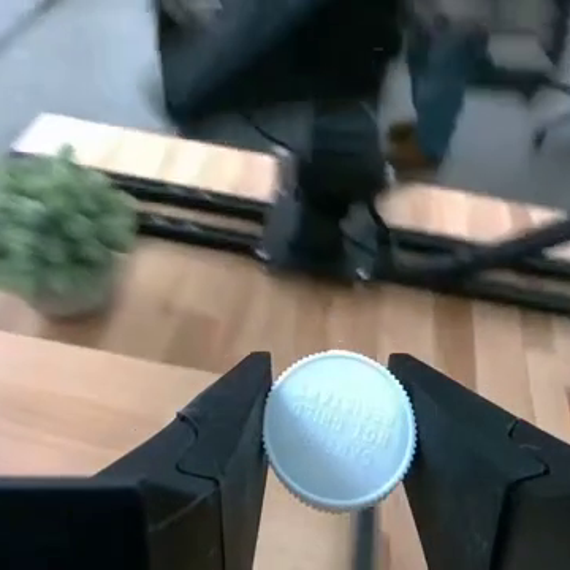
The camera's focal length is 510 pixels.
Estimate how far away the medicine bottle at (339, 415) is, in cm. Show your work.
Actual span ≈ 2.8 cm
Edges: (339, 350), (339, 512)
Span in the image = 512 - 350 = 162 px
Depth = focal length × actual span / span in the image = 510 × 2.8 / 162 = 8.8 cm
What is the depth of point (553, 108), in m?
2.484
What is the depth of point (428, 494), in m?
0.083
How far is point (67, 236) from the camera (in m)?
0.413
